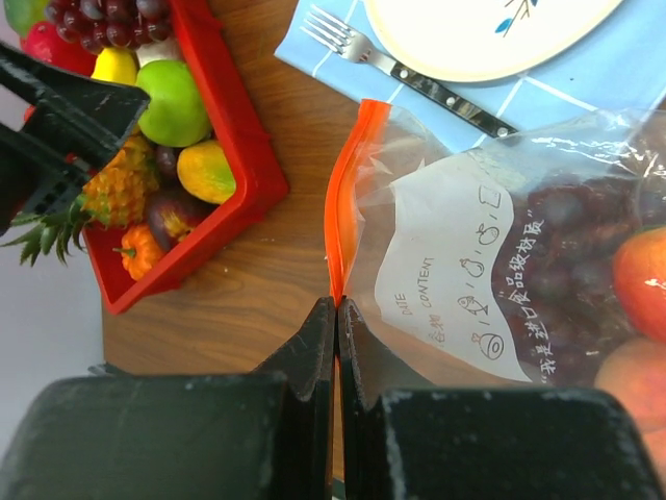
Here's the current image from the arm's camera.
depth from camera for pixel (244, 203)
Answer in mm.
349 millimeters

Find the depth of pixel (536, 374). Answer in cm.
24.6 centimeters

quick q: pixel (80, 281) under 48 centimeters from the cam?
no

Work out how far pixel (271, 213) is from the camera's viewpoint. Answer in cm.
43.2 centimeters

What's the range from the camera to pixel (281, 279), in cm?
43.4 centimeters

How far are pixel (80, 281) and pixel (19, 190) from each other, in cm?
45.9 centimeters

